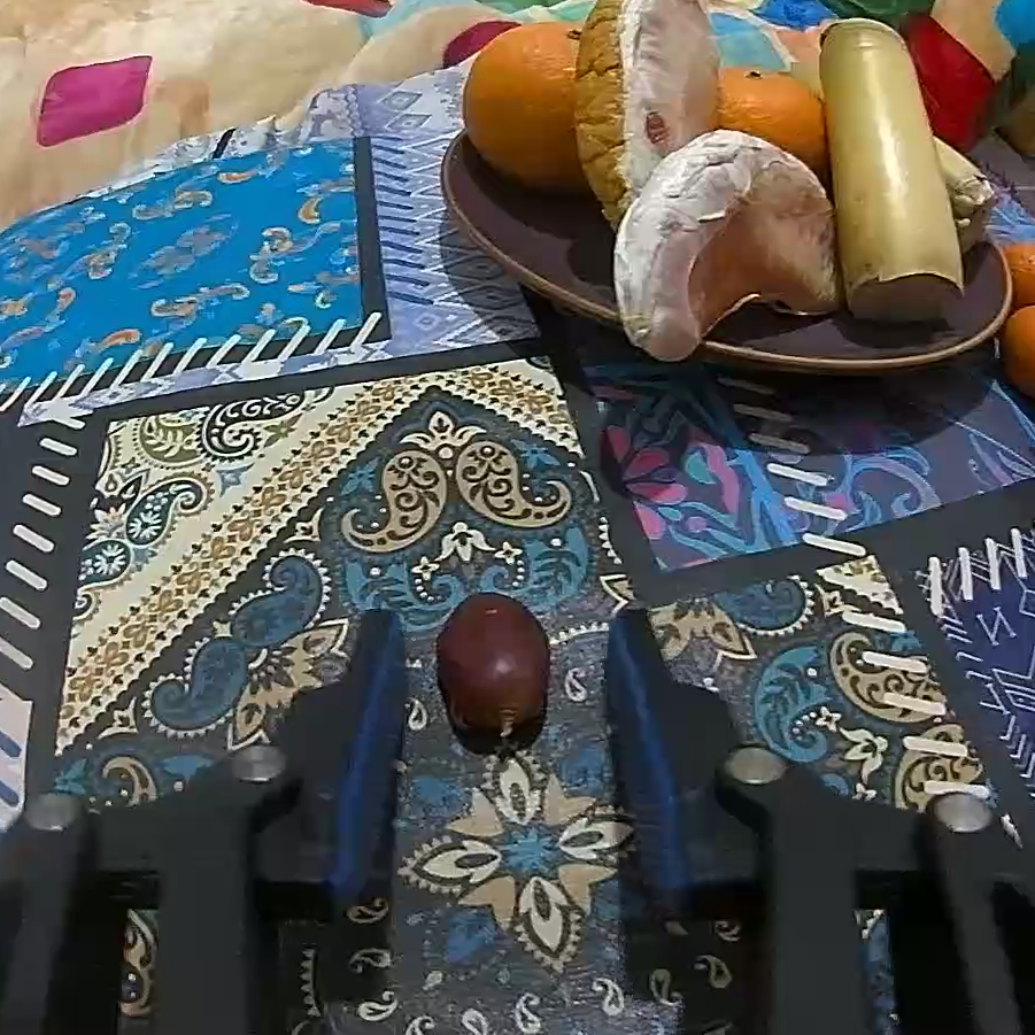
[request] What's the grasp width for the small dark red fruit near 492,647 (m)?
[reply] around 0.019 metres
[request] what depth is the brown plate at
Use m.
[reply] around 0.204 metres
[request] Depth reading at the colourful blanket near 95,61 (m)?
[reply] around 0.418 metres
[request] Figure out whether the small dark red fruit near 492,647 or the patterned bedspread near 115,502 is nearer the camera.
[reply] the small dark red fruit
